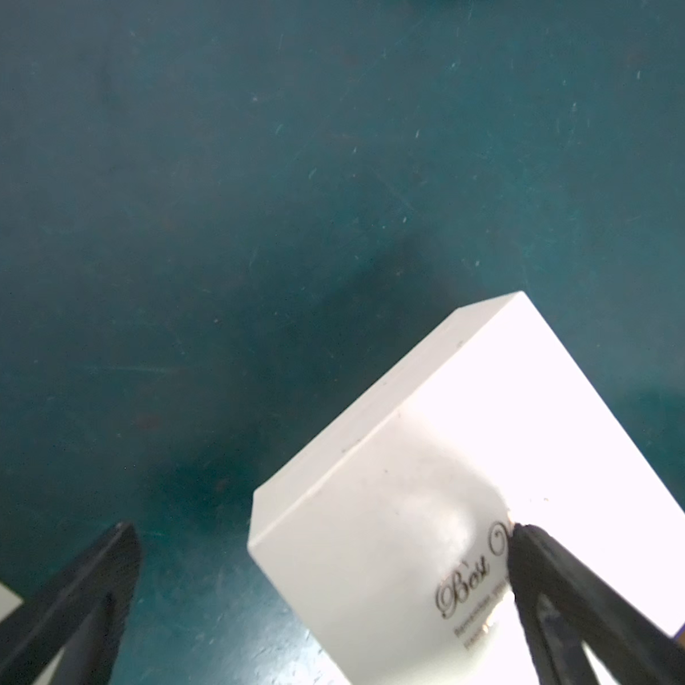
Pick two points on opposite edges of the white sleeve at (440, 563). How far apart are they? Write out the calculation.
Actual size ≈ 8.8 cm
Edge pixels: (325, 649), (623, 429)
Apparent size = sqrt((623 - 325)^2 + (649 - 429)^2) = 370 px
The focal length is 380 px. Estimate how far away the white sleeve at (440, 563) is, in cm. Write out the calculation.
Depth = focal length * actual size / apparent size = 380 * 8.8 / 370 = 9.0 cm
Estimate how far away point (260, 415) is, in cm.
12.1
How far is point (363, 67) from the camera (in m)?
0.132
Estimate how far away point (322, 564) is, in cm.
8.6
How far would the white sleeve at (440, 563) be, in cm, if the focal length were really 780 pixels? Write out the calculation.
Depth = focal length * actual size / apparent size = 780 * 8.8 / 370 = 18.6 cm
